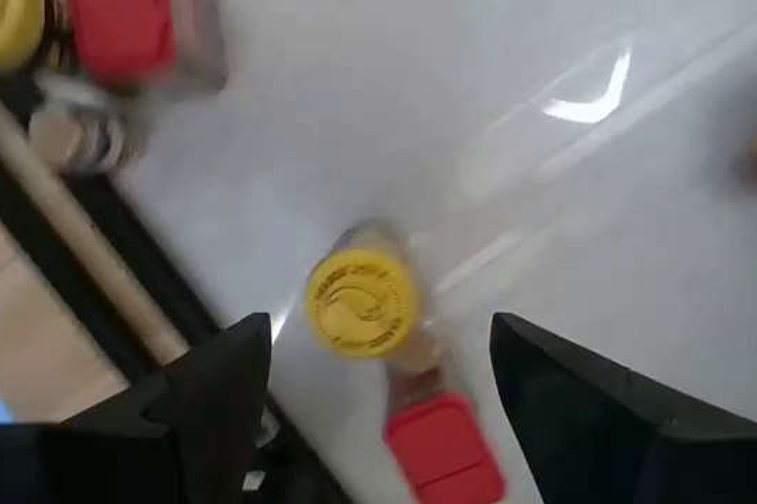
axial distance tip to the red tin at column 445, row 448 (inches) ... 3.4
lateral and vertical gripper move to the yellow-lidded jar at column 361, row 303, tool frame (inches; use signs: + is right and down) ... -0.1, 0.9
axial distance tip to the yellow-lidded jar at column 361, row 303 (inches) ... 2.5
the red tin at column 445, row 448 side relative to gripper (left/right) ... right
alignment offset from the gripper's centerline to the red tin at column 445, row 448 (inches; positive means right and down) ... 1.6, 4.5
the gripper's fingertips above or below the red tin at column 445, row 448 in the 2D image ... above
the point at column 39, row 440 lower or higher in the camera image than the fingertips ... lower
